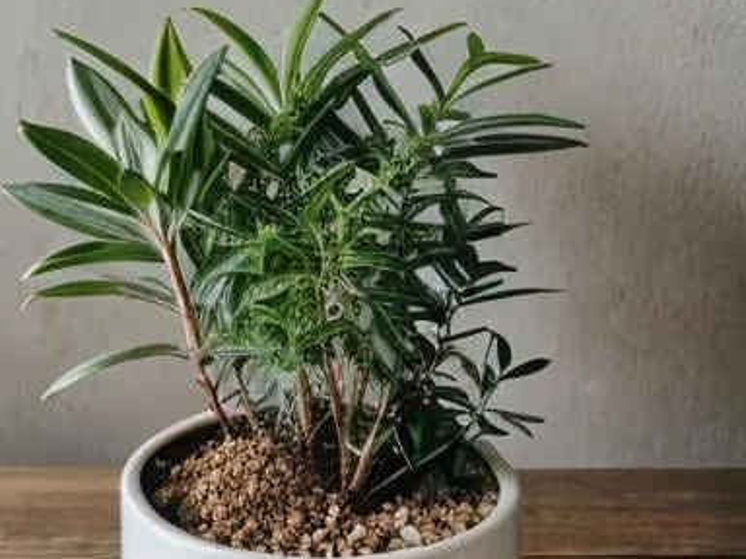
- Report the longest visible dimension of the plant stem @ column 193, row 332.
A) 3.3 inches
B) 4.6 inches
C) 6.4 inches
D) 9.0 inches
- A)
